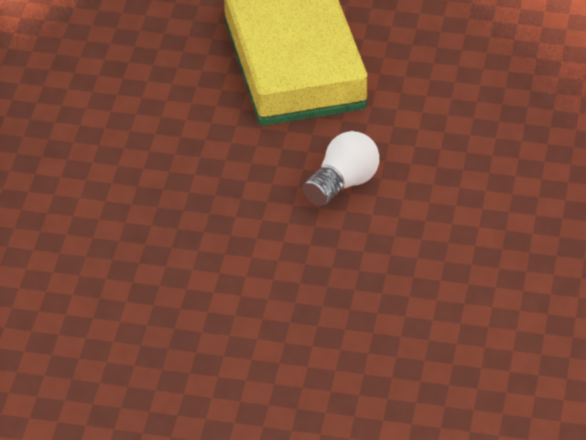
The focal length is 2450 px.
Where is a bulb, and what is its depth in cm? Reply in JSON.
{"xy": [342, 167], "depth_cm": 135.2}
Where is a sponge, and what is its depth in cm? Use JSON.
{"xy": [296, 59], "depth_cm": 141.3}
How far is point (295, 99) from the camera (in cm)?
140.2
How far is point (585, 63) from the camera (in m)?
1.448
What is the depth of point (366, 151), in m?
1.357
